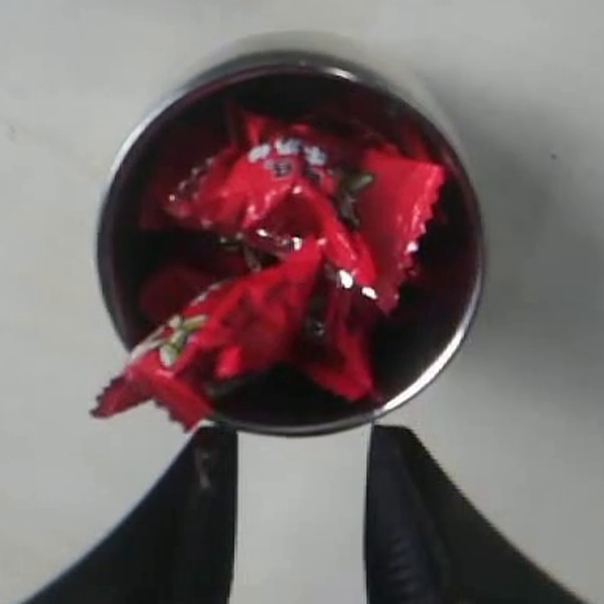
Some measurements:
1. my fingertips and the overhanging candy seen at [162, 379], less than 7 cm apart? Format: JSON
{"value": true}
